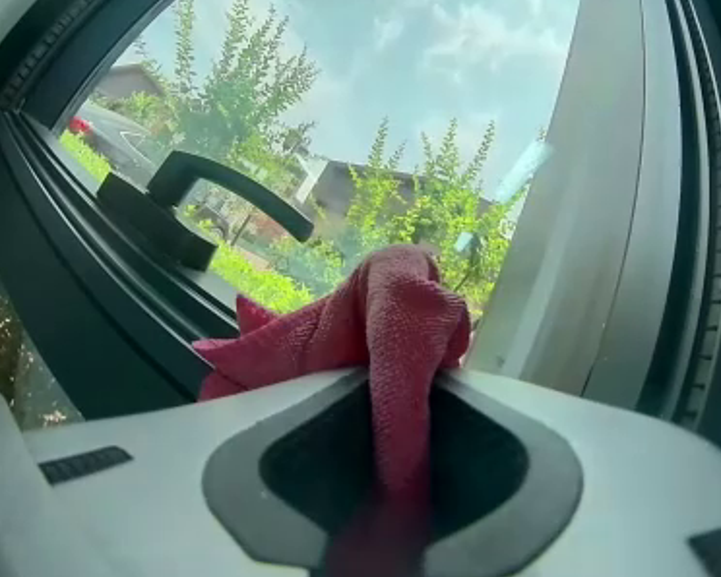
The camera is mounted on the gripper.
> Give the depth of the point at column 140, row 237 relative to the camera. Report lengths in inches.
6.4 inches.
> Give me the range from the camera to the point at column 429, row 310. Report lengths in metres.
0.099 metres.
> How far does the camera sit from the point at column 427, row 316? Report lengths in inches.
3.9 inches.
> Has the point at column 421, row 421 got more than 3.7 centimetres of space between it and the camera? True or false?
True.
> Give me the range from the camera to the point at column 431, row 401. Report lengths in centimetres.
9.2 centimetres.
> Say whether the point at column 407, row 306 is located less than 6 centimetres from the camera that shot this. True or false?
False.
